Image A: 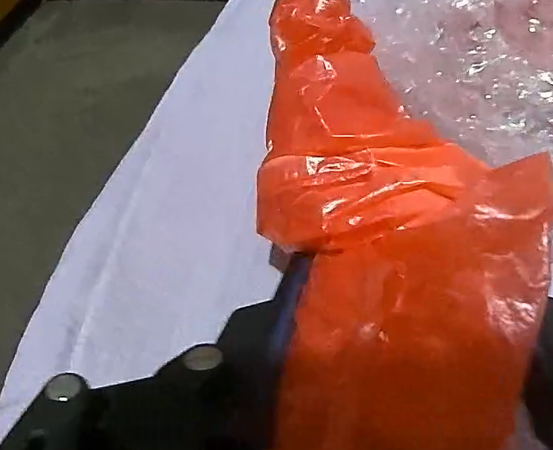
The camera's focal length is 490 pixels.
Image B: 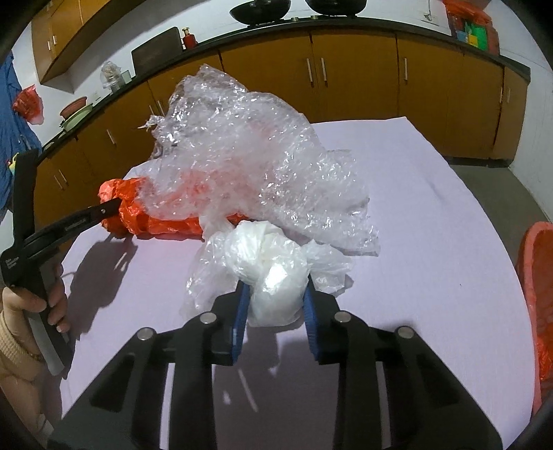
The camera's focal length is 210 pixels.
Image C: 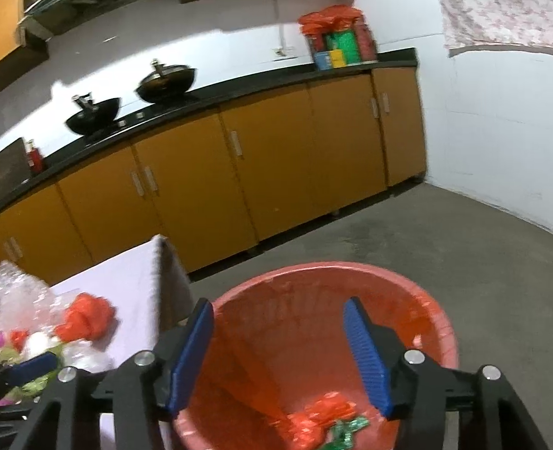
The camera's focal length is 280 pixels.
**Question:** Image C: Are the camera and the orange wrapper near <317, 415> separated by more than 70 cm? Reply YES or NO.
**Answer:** NO.

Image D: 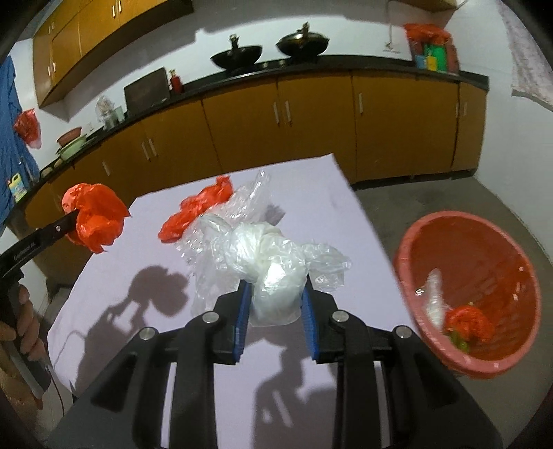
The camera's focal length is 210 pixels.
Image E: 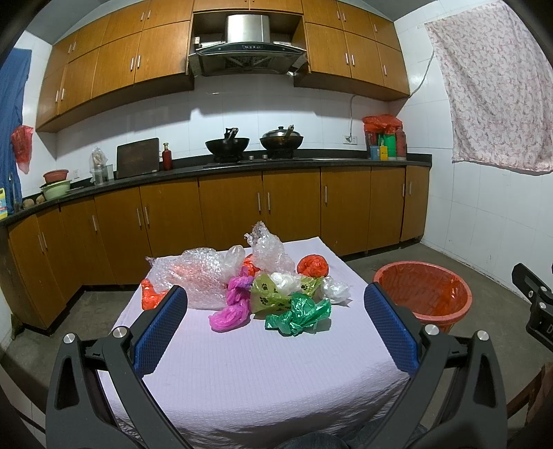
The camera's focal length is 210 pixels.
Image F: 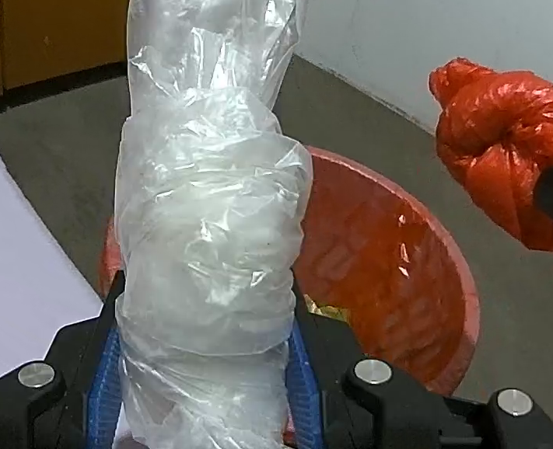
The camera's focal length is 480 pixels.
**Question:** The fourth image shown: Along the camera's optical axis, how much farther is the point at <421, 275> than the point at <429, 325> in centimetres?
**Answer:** ~16.6 cm.

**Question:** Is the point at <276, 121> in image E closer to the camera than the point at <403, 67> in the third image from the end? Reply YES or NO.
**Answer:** NO.

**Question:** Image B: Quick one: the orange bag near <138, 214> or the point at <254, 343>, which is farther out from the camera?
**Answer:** The orange bag near <138, 214>.

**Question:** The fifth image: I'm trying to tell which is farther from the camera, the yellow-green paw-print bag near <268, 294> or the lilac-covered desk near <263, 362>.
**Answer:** The yellow-green paw-print bag.

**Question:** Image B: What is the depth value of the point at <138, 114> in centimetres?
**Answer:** ~82.1 cm.

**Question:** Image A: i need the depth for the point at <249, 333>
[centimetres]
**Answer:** ~9.0 cm.

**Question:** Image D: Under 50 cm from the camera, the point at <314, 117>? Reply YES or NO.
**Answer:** NO.

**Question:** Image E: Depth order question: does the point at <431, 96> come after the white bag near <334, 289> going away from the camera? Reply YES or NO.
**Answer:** YES.

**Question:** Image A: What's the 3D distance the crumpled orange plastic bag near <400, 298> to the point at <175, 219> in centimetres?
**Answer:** ~8.9 cm.

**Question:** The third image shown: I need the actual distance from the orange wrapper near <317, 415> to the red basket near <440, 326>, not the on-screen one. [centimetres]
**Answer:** ~22.8 cm.

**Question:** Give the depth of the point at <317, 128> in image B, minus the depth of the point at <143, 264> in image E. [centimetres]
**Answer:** -89.5 cm.

